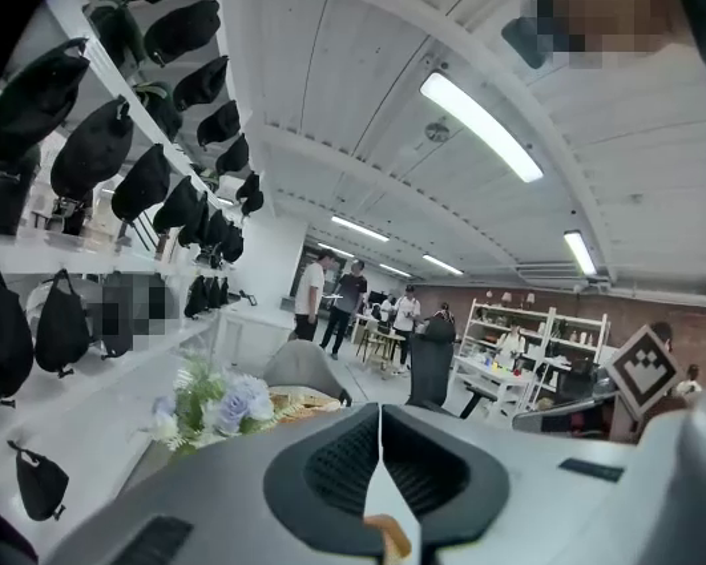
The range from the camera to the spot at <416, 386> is 1.17 metres.
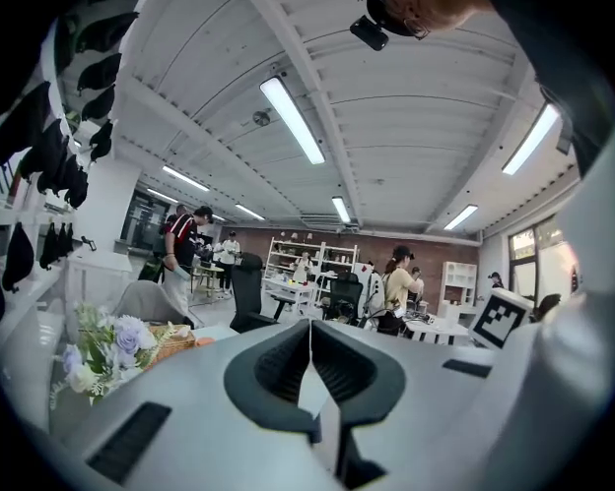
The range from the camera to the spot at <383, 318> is 1.31 metres.
